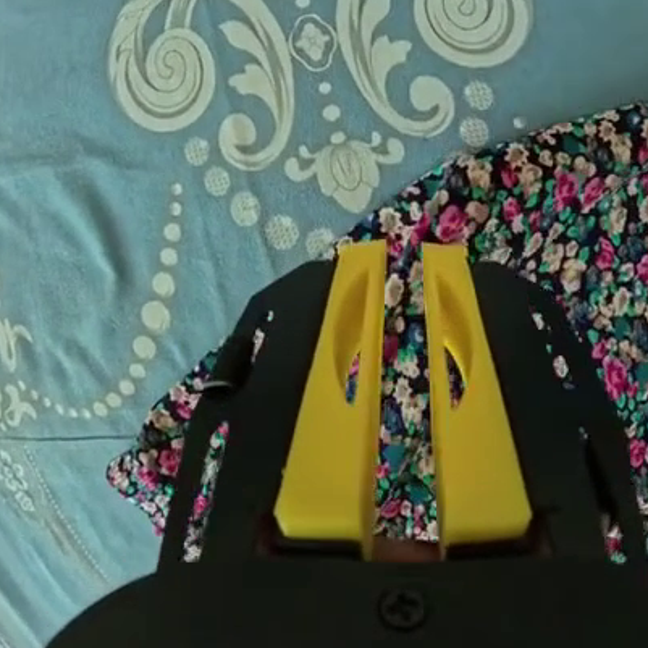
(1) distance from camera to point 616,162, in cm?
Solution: 17.5
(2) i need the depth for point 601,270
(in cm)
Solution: 19.9
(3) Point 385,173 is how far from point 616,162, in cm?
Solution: 11.4
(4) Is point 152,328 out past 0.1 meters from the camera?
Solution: Yes
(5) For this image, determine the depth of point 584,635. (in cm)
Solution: 4.4
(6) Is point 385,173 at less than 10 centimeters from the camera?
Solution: No
